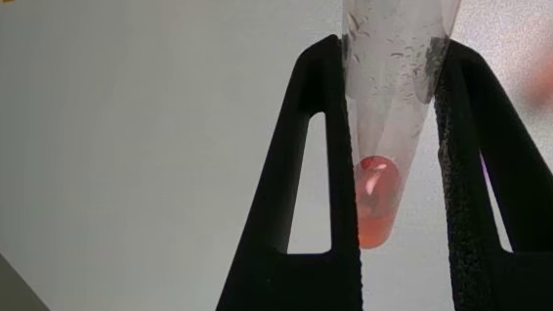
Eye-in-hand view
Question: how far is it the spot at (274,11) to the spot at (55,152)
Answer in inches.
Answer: 11.5

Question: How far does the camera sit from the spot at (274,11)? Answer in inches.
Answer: 12.5

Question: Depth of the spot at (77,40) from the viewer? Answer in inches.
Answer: 17.9

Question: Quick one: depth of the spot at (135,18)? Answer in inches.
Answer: 15.7

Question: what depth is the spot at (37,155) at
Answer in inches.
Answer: 22.2

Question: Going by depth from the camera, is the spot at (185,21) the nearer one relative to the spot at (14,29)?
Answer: Yes.

